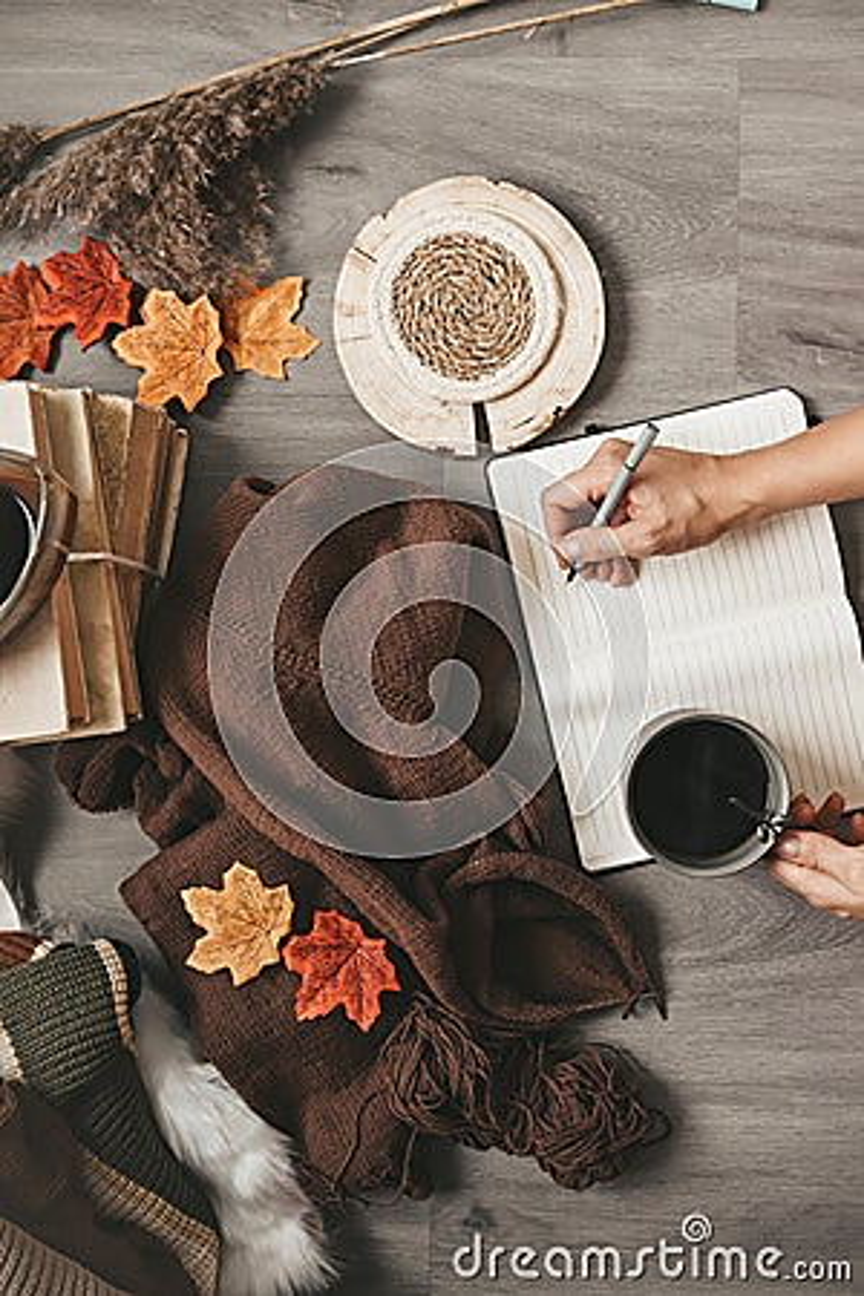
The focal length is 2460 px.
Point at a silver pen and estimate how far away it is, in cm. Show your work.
Pixel: (620, 485)
Endpoints: (568, 583), (655, 424)
Size in the image = √((655 - 568)² + (583 - 424)²) = 181 px
True size ≈ 9.1 cm
Distance = focal length × true size / size in the image = 2460 × 9.1 / 181 = 123.7 cm
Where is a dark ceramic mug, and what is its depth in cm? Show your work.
Pixel: (707, 793)
Endpoints: (655, 721), (753, 862)
Size in the image = √((753 - 655)² + (862 - 721)²) = 172 px
True size ≈ 8.9 cm
Distance = focal length × true size / size in the image = 2460 × 8.9 / 172 = 127.3 cm
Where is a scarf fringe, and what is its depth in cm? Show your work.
Pixel: (519, 1095)
Endpoints: (384, 1055), (663, 1136)
Size in the image = √((663 - 384)² + (1136 - 1055)²) = 291 px
True size ≈ 15.9 cm
Distance = focal length × true size / size in the image = 2460 × 15.9 / 291 = 134.4 cm
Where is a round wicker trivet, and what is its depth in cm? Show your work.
Pixel: (468, 315)
Endpoints: (424, 444), (514, 185)
Size in the image = √((514 - 424)² + (444 - 185)²) = 274 px
True size ≈ 15.4 cm
Distance = focal length × true size / size in the image = 2460 × 15.4 / 274 = 138.3 cm
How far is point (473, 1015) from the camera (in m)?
1.35
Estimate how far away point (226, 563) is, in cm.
136.2
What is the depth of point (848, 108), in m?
1.39
